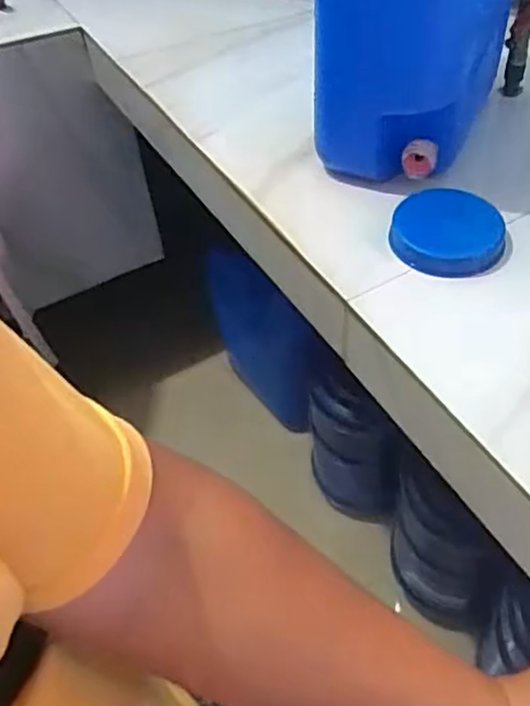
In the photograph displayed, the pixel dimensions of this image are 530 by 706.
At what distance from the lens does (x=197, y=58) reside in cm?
104.3

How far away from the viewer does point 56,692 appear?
0.33 metres

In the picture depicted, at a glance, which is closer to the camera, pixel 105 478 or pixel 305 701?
pixel 105 478

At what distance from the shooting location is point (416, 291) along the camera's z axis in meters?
0.66

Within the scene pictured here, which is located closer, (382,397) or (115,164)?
(382,397)

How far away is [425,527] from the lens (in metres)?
1.07

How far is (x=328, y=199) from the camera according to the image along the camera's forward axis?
762 mm

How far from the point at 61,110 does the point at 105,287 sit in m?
0.48

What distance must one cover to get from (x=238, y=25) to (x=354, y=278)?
2.113 ft

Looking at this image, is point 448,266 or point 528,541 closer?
point 528,541

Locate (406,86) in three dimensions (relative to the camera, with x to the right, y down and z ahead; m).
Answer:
(0.151, -0.287, 0.689)

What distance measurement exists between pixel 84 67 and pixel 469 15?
2.320 ft

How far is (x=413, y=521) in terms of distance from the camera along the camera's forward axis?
1091 millimetres

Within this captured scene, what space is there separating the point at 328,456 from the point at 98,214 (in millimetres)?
648

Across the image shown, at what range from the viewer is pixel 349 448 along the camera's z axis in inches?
49.91

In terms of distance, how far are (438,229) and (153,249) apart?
2.902ft

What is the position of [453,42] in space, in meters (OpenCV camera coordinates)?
(0.194, -0.322, 0.653)

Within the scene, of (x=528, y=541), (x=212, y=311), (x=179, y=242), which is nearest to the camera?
(x=528, y=541)

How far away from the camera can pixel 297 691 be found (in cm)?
36.5

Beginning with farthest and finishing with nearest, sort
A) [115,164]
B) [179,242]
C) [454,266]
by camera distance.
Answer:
[179,242] → [115,164] → [454,266]

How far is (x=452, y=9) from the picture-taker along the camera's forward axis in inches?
24.87

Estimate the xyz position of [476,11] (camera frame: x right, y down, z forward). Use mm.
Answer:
(211, -343, 629)

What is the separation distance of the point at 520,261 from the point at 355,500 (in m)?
0.78
